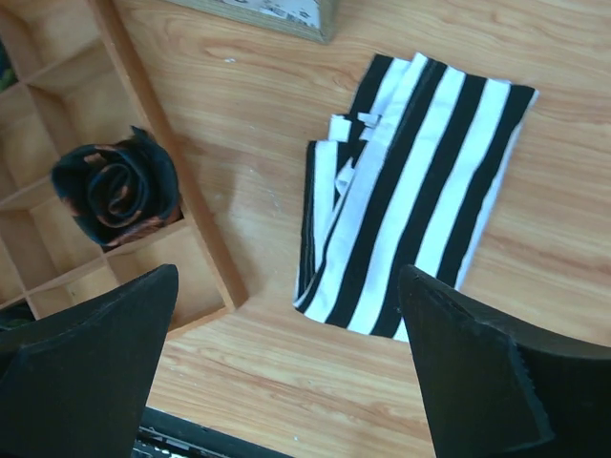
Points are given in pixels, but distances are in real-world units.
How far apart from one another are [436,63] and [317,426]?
352mm

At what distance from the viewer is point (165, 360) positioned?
14.48 inches

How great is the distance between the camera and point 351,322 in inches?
12.19

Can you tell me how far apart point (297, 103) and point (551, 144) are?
0.744 feet

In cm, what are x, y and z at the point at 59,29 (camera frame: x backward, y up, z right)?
(-36.2, 19.5, -24.0)

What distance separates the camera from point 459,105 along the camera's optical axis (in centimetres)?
31.2

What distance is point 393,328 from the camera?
0.308 m

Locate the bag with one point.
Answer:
[277,10]

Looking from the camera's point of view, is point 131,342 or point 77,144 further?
point 77,144

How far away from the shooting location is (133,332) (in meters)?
0.112

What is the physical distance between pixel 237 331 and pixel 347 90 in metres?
0.249

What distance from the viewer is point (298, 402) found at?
14.01 inches

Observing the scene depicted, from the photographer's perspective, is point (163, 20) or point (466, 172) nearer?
point (466, 172)

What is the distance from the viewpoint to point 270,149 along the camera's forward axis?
346 millimetres

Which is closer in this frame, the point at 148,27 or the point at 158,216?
the point at 158,216

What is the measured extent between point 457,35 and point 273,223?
234 millimetres

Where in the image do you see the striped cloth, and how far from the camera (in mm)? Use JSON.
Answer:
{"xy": [410, 210], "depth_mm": 309}

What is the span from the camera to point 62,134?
1.143 ft

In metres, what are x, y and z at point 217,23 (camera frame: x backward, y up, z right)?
(-0.345, 0.191, -0.080)
